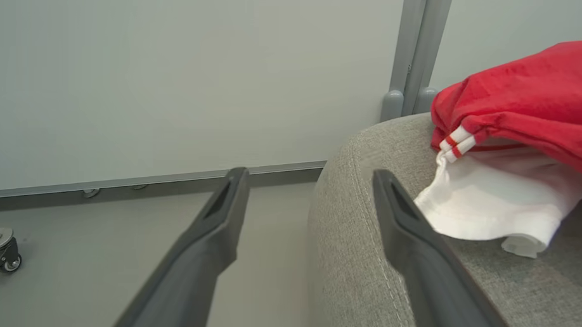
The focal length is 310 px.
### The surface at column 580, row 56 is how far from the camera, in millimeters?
171 millimeters

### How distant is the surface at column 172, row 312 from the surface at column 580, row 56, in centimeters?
24.1 centimeters

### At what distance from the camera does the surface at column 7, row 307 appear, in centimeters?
53.1 centimeters

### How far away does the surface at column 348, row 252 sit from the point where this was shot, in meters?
0.240 meters

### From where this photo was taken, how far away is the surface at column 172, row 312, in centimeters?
6.3 centimeters

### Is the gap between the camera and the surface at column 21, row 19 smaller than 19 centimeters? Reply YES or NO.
NO

